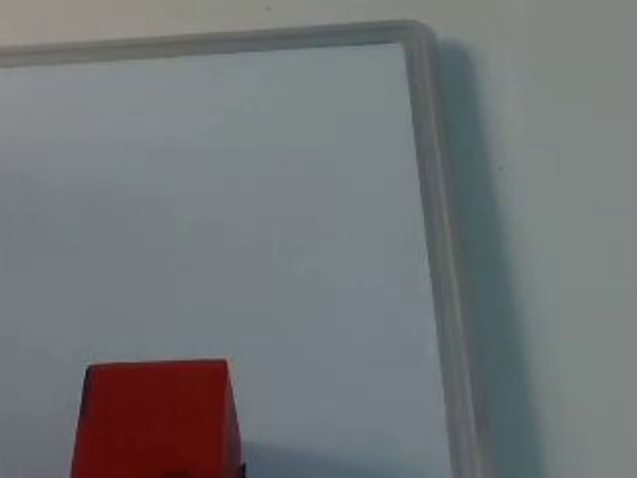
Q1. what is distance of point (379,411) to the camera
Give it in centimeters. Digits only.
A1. 45.9

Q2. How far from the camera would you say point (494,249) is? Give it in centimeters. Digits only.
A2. 52.5

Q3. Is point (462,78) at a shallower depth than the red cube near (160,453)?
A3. no

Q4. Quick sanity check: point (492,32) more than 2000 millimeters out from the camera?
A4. no

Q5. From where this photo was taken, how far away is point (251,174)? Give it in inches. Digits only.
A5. 22.1

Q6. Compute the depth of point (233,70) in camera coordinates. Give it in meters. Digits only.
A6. 0.620

